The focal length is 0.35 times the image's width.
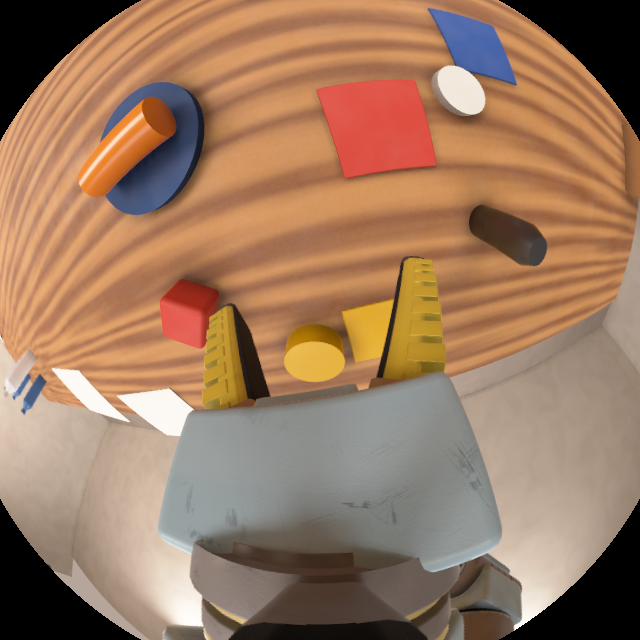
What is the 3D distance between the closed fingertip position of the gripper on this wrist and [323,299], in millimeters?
128

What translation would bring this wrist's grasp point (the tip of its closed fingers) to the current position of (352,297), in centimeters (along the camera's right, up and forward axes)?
(4.0, 1.3, 12.6)

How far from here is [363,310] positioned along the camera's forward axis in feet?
0.894

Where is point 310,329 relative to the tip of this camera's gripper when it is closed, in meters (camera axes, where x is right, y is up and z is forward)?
(-0.011, -0.026, 0.141)

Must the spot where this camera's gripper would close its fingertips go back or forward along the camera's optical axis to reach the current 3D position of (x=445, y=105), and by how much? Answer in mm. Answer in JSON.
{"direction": "back", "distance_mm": 20}

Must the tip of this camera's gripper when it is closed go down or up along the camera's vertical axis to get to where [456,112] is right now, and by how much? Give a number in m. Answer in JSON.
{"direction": "up", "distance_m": 0.197}

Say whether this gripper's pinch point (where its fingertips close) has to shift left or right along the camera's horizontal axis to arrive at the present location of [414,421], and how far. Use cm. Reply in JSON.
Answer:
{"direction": "right", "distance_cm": 2.0}

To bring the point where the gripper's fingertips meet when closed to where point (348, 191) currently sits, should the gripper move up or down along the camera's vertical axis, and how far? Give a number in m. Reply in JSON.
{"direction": "up", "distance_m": 0.112}

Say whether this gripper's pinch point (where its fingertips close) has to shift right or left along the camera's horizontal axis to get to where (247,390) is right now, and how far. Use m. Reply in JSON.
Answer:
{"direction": "left", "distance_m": 0.027}

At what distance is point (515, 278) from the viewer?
0.794 feet

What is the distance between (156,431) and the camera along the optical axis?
2644 millimetres

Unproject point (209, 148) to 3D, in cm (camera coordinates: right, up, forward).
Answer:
(-11.0, 17.1, 15.4)

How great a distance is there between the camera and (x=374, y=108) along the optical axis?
13.3cm

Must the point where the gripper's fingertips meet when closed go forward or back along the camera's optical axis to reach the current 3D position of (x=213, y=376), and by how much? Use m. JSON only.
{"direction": "back", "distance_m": 0.055}

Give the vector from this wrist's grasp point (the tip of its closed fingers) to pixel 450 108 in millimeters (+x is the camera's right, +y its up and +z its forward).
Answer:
(132, 198, -20)

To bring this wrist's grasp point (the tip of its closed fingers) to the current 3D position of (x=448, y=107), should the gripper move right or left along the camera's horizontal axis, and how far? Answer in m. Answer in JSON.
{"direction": "right", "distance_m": 0.130}

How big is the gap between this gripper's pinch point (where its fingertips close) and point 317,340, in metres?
0.131

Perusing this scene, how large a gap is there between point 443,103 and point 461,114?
0.074 ft
